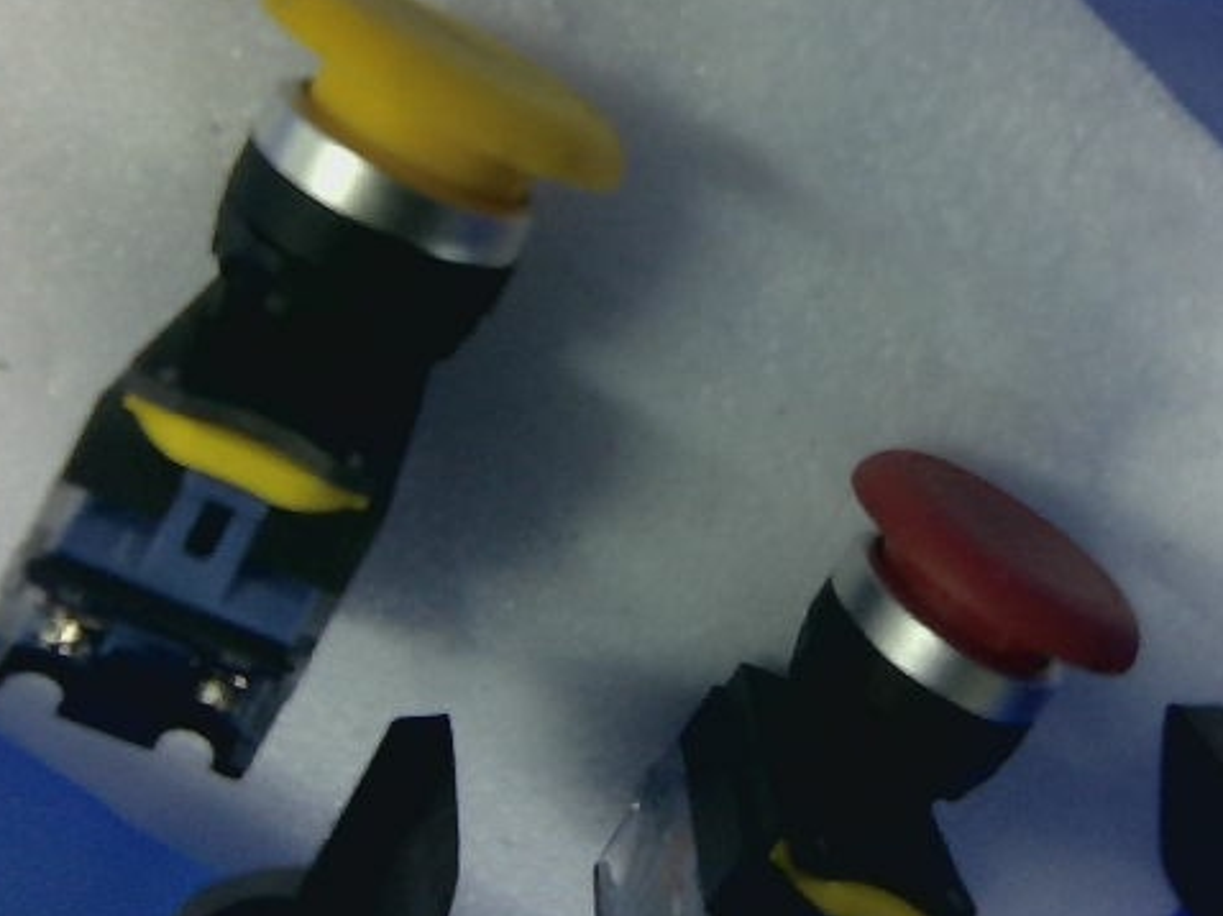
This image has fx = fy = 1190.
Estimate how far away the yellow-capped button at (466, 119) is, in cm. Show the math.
Actual size ≈ 3.4 cm
Opposite edges: (290, 31), (605, 189)
Apparent size = √((605 - 290)² + (189 - 31)²) = 352 px
Distance = focal length × actual size / apparent size = 1190 × 3.4 / 352 = 11.5 cm
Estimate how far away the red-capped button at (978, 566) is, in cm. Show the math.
Actual size ≈ 3.8 cm
Opposite edges: (855, 474), (1119, 672)
Apparent size = √((1119 - 855)² + (672 - 474)²) = 330 px
Distance = focal length × actual size / apparent size = 1190 × 3.8 / 330 = 13.7 cm
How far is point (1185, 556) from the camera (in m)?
0.167
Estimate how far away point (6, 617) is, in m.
0.120
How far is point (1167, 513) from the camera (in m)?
0.164
